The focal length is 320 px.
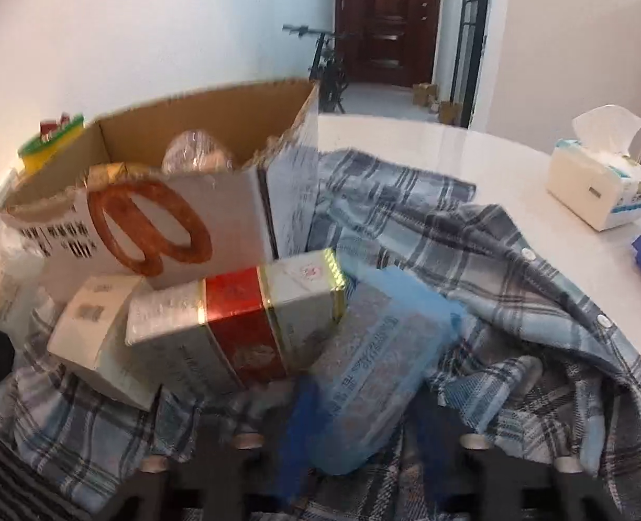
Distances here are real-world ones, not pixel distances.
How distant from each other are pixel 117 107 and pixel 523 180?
3.539ft

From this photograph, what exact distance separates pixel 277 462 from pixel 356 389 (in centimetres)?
4.3

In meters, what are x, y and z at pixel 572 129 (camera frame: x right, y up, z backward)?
(1.171, 0.686, -1.106)

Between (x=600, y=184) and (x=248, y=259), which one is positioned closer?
(x=248, y=259)

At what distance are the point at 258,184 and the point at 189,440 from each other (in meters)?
0.112

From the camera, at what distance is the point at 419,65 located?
3.275m

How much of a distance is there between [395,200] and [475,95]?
2.398 m

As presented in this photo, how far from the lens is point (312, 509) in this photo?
0.326ft

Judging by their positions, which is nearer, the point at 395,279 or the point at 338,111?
the point at 395,279

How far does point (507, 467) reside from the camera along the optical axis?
0.055 metres

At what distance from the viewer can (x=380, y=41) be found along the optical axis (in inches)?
125.56

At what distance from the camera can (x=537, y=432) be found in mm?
98

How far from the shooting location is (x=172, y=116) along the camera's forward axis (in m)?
0.215

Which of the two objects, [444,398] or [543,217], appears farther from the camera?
[543,217]

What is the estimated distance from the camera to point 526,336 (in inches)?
4.96

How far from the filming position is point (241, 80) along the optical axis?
1.540 meters

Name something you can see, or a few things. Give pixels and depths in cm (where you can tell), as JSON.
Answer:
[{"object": "white table", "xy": [516, 168], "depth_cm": 32.3}, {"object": "white carton", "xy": [97, 336], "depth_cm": 11.1}, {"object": "red band", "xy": [243, 320]}, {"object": "blue-edged flat packet", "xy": [379, 367], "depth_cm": 10.0}, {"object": "tissue box", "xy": [599, 189], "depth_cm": 21.8}]

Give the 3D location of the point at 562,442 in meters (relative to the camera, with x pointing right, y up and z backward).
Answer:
(0.102, -0.076, -0.091)
